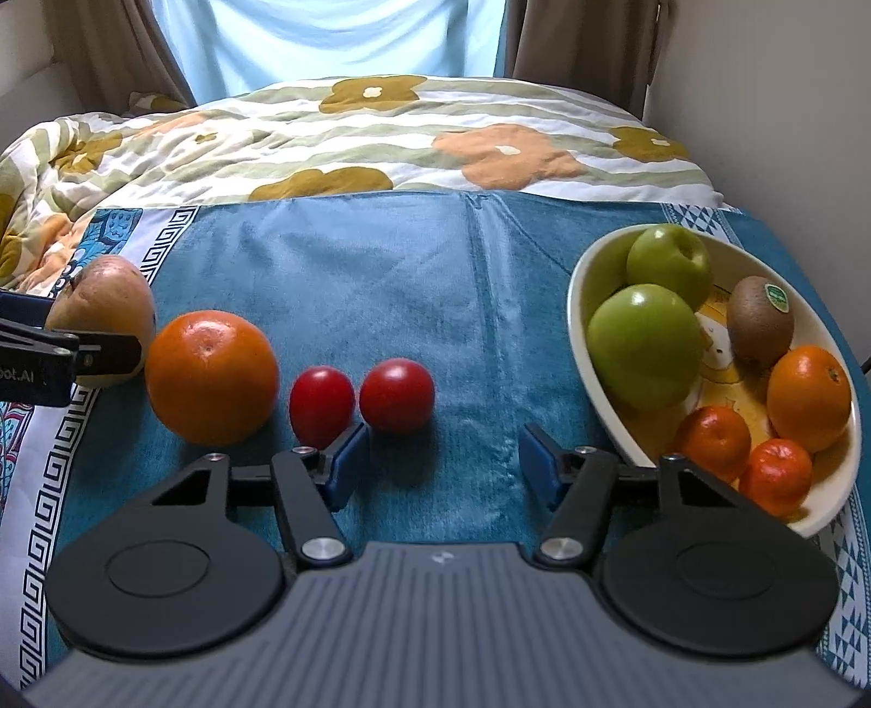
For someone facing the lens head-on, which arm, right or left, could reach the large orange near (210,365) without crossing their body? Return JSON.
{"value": "right"}
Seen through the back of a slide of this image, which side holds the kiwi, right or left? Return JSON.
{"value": "left"}
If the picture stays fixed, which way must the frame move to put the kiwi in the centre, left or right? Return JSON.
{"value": "right"}
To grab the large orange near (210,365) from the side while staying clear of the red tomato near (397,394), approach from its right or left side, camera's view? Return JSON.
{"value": "left"}
